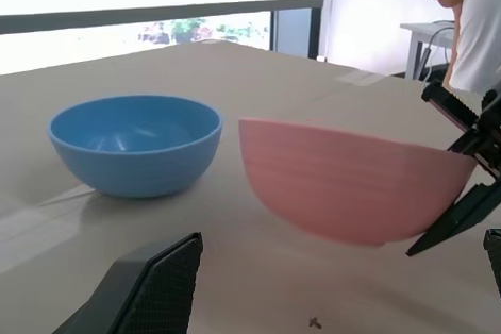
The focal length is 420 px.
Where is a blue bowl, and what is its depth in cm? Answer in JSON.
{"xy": [136, 143], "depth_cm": 39.8}
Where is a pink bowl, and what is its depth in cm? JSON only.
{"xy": [349, 180], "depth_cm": 19.4}
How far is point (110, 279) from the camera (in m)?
0.07
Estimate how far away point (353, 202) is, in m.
0.20
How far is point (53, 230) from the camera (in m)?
0.30
